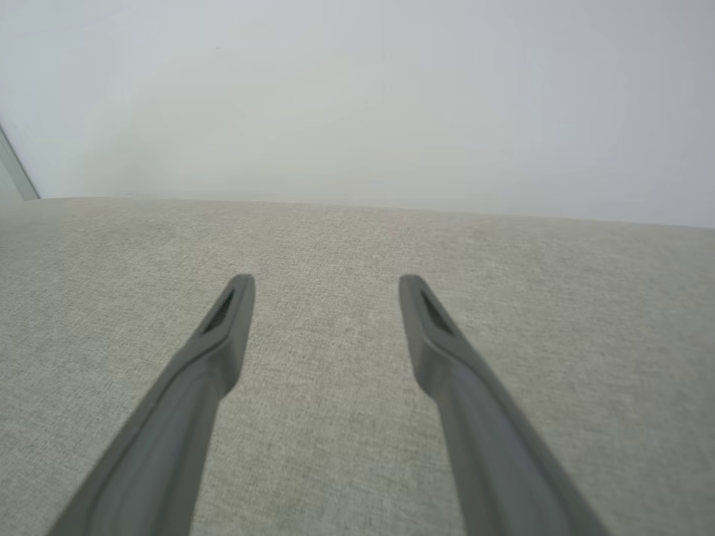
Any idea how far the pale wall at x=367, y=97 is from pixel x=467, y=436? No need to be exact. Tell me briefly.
19 inches
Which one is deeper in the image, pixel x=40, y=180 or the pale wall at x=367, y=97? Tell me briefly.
Pixel x=40, y=180 is the more distant one.
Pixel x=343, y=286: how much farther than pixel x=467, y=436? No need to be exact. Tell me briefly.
About 7 inches.
